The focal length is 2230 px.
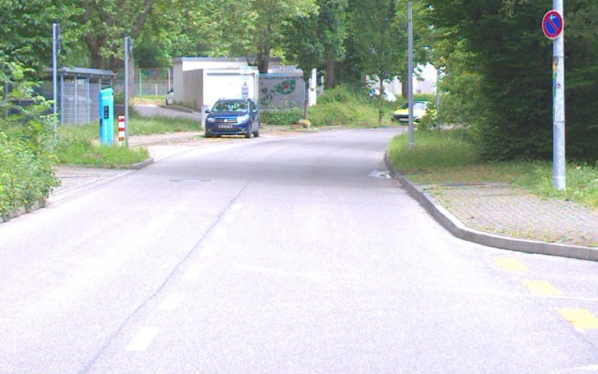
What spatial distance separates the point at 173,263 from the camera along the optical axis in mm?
21848

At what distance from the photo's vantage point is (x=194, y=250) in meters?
23.7

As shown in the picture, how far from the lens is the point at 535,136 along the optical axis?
48642mm

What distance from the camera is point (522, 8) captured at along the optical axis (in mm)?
46067

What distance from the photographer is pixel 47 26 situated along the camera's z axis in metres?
57.0

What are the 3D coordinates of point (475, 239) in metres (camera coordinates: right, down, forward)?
(2.10, 0.62, 26.59)

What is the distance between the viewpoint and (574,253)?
23813mm

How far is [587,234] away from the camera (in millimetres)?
25196

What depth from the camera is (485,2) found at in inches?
1874

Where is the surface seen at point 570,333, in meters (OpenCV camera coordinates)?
(1.92, 1.03, 15.77)

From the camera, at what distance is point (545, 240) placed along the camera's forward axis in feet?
80.6

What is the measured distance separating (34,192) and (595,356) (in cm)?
1508

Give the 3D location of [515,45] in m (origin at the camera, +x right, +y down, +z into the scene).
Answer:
(4.58, -2.98, 47.11)
